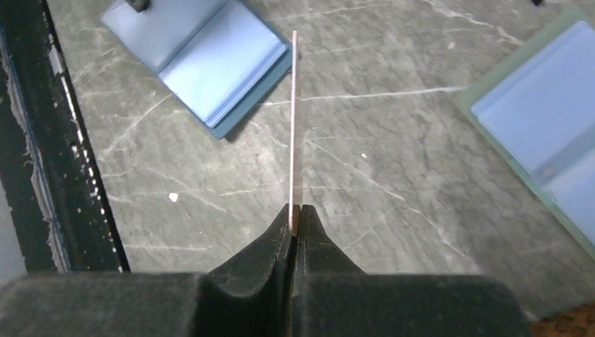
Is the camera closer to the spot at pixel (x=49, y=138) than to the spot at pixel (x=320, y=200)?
No

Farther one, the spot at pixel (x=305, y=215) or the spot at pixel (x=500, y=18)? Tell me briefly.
Probably the spot at pixel (x=500, y=18).

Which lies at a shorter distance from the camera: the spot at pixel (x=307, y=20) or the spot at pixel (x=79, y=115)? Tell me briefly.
The closer one is the spot at pixel (x=307, y=20).

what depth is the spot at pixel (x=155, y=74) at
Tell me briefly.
Its depth is about 343 mm.

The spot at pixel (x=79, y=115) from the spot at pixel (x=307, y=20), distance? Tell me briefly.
261 mm

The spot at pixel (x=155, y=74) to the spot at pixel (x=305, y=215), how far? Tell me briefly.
274 mm

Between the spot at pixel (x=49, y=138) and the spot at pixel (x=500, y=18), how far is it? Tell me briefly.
It's about 448 mm.

